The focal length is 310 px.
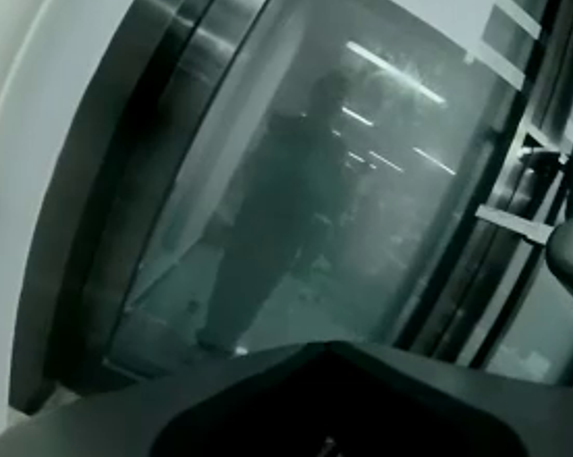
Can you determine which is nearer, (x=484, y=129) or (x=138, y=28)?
(x=138, y=28)

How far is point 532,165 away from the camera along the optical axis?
67.7 centimetres

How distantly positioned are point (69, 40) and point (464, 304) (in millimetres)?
985

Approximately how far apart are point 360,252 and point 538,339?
728 millimetres

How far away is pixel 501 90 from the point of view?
0.632 m

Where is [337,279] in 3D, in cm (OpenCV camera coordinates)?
(11.5, 11.8, 71.1)

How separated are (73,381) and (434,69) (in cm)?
119.6

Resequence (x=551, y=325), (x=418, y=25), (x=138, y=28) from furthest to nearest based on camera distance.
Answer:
1. (x=551, y=325)
2. (x=418, y=25)
3. (x=138, y=28)

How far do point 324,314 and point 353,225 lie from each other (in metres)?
0.224

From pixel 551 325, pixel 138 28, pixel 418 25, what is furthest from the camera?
pixel 551 325

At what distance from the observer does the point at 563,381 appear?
0.893 metres

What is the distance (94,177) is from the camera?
508mm

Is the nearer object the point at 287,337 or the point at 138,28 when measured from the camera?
the point at 138,28

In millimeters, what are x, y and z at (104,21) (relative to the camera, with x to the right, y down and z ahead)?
(-298, -317, 403)

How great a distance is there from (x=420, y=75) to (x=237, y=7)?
0.431 m

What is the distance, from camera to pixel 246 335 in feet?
2.390

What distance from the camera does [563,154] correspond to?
1.976 feet

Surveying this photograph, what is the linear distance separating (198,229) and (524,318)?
37.19 inches

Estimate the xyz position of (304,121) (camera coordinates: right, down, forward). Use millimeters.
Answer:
(34, -223, 625)

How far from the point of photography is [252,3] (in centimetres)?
55.5

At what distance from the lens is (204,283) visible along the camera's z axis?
69.2 cm

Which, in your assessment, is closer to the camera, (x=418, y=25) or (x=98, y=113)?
(x=98, y=113)

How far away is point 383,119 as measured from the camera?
634 millimetres
